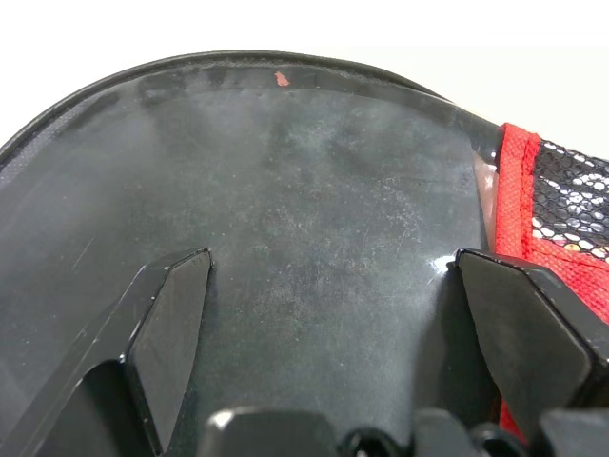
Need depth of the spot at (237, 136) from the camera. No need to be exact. Around 14 cm.
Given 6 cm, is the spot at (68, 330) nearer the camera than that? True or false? False.
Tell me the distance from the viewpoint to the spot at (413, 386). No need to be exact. Around 9 cm.
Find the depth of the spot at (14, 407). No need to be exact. Around 9 cm.
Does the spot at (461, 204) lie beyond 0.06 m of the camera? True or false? True.
